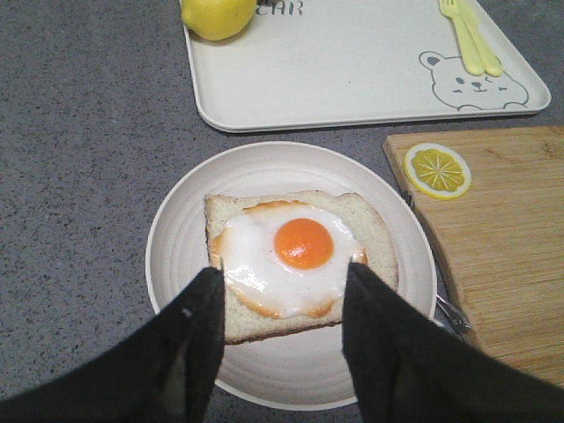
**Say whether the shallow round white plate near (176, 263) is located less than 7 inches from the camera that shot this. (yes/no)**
no

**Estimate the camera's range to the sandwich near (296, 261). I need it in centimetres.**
29.3

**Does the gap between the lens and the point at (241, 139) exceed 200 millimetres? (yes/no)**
yes

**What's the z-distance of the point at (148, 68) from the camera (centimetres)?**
41.8

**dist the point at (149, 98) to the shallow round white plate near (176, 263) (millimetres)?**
172

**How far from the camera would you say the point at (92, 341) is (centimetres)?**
26.9

